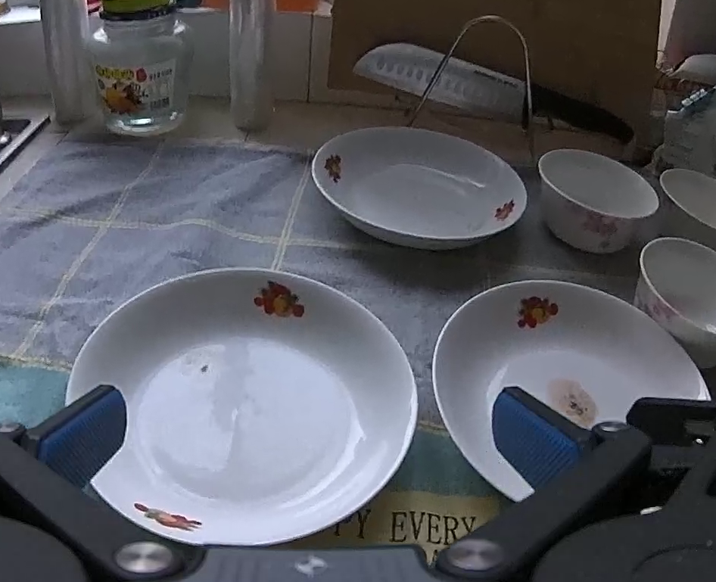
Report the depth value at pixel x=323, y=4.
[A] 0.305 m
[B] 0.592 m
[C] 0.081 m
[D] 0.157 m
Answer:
B
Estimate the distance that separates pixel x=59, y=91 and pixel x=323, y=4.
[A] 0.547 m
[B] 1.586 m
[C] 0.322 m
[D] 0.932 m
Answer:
C
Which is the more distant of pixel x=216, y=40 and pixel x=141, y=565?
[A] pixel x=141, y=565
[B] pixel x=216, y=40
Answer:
B
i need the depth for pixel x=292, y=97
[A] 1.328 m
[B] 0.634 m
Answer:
B
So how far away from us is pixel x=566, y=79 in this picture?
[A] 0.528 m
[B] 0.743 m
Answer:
A
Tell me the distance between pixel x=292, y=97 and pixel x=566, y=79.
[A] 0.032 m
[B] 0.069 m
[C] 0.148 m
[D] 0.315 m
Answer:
D
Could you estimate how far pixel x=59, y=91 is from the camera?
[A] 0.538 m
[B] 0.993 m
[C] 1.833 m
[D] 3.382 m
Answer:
A
